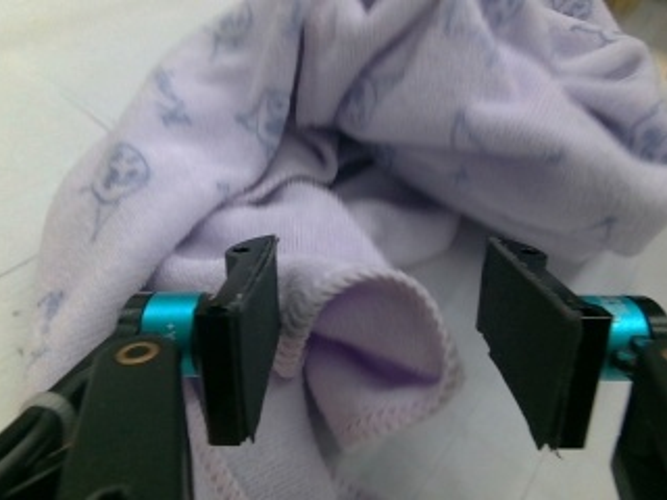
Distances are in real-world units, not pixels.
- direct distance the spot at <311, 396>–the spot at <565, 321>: 80 millimetres.
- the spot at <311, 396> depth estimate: 131 millimetres.
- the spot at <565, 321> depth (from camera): 70 millimetres.
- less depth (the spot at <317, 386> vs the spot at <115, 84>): The spot at <317, 386>.
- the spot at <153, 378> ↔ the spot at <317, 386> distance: 67 millimetres.
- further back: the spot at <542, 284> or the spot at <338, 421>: The spot at <338, 421>.
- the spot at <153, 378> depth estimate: 62 millimetres.
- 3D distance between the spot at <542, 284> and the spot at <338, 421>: 62 millimetres.
